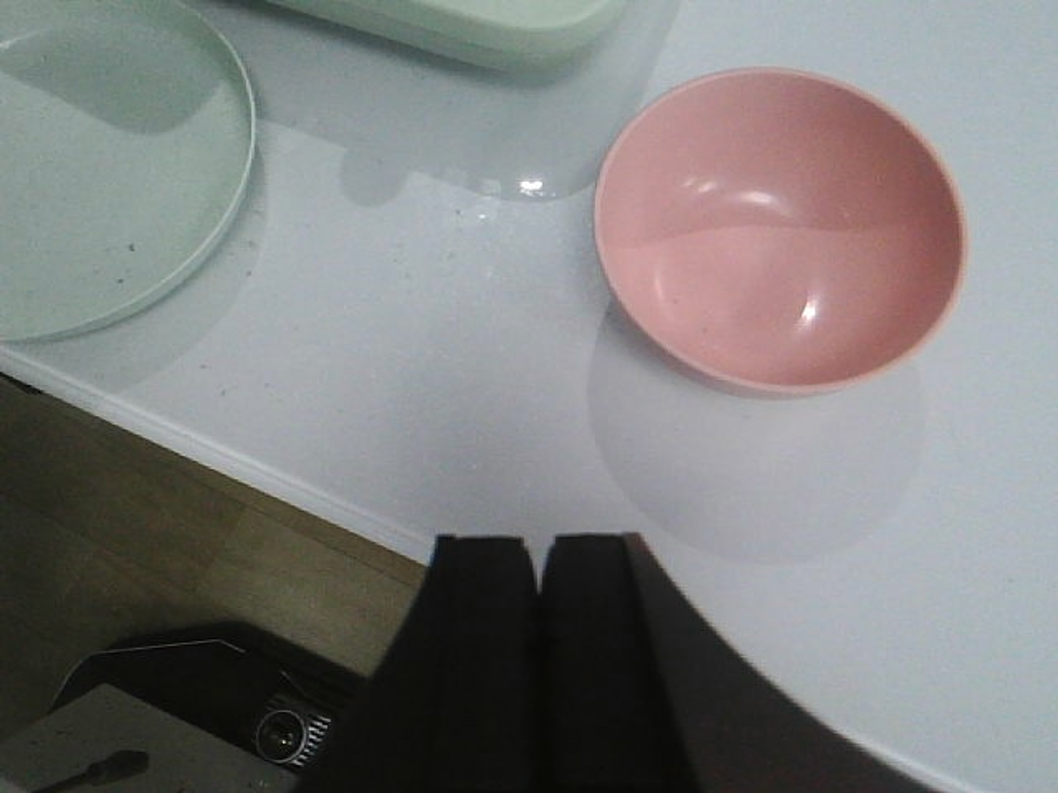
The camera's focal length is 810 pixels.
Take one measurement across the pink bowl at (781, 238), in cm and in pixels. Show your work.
Real size ≈ 13.1 cm
Opposite edges: (595, 231), (962, 231)
Apparent size = 962 - 595 = 367 px
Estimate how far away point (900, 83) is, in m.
0.39
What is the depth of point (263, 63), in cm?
39.4
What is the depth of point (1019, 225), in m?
0.36
